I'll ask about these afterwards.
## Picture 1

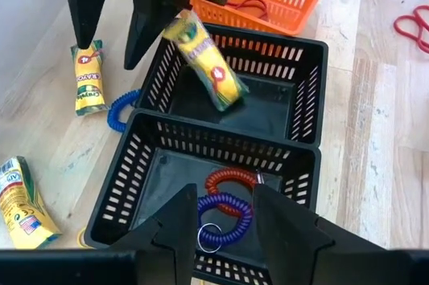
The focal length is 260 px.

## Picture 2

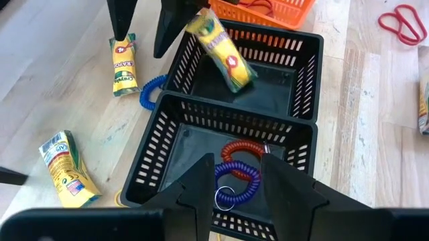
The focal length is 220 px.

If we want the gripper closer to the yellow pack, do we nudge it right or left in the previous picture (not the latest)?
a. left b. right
a. left
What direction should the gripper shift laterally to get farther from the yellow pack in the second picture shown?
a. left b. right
b. right
